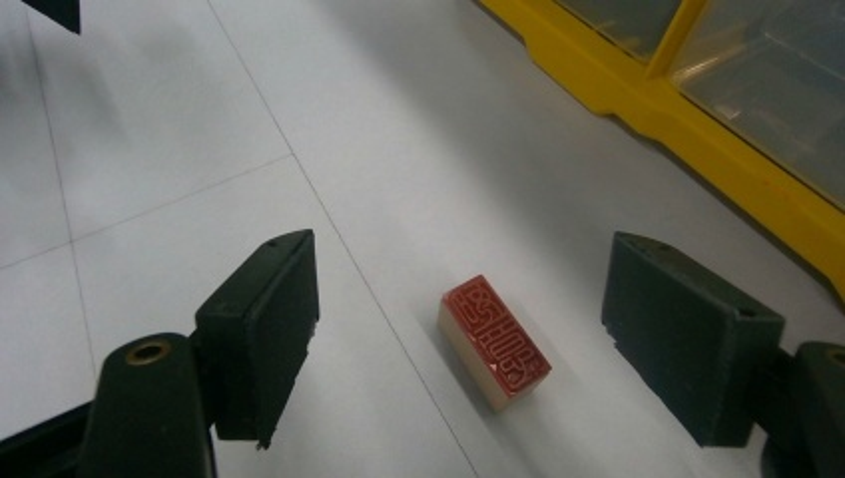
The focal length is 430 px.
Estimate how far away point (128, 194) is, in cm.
18.0
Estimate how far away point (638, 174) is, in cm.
18.6
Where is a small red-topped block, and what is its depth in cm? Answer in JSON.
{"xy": [505, 363], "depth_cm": 12.1}
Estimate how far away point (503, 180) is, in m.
0.184
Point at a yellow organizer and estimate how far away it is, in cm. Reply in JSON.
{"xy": [656, 78], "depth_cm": 17.9}
